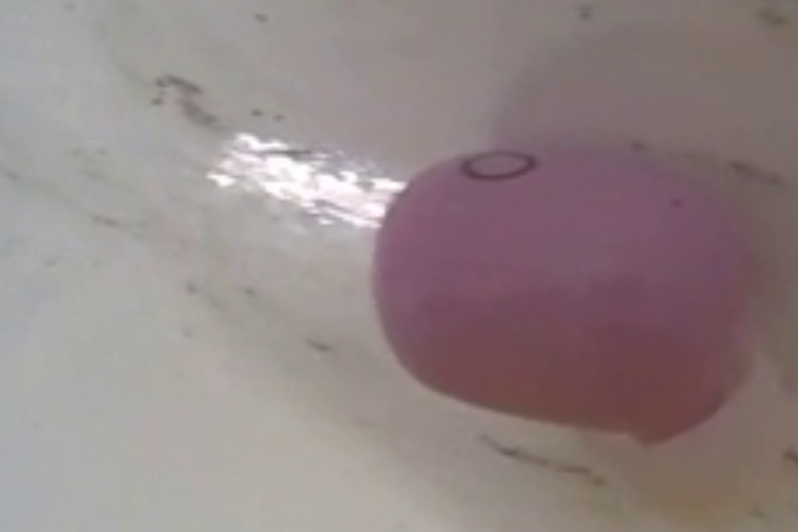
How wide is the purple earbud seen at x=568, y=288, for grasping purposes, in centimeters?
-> 2.1 cm
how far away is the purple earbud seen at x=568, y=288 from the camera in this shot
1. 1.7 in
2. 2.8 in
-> 2
